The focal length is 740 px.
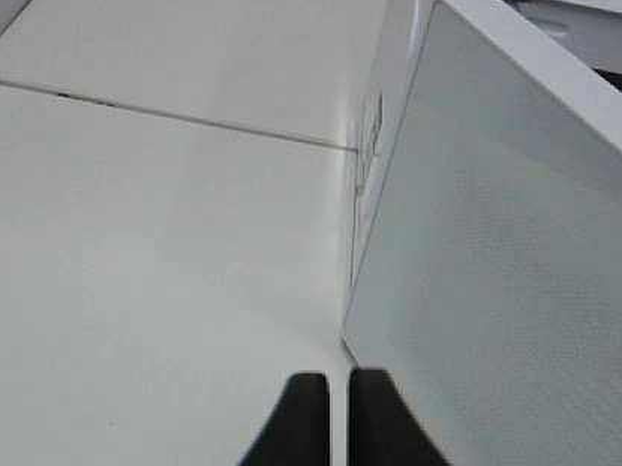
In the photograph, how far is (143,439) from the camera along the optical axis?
15.44 inches

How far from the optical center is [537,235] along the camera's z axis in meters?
0.276

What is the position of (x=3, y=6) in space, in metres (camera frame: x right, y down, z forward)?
(-0.272, -0.201, 0.666)

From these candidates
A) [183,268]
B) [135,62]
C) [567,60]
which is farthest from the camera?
[135,62]

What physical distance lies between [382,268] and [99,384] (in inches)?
6.61

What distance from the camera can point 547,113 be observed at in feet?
0.873

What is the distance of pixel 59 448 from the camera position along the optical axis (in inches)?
15.03

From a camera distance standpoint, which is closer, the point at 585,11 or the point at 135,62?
the point at 585,11

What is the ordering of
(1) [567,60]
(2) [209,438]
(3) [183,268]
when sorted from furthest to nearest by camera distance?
(3) [183,268], (2) [209,438], (1) [567,60]

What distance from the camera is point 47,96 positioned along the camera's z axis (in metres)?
0.607

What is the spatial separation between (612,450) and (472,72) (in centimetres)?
15.2

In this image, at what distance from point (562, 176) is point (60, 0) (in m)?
0.608

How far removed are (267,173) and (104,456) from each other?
26.2 cm

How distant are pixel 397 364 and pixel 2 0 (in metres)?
0.496

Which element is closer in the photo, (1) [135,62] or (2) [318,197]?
(2) [318,197]

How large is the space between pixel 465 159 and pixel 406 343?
0.376 feet

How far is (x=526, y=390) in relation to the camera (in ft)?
0.978

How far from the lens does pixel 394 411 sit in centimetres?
10.0

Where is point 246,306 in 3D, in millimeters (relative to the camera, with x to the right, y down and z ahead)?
(-41, 46, 470)

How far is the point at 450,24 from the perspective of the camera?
307mm

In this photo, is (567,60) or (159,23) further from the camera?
(159,23)

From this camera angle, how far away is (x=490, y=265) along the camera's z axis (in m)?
0.305

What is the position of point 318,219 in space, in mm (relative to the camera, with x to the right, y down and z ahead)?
(6, -10, 546)
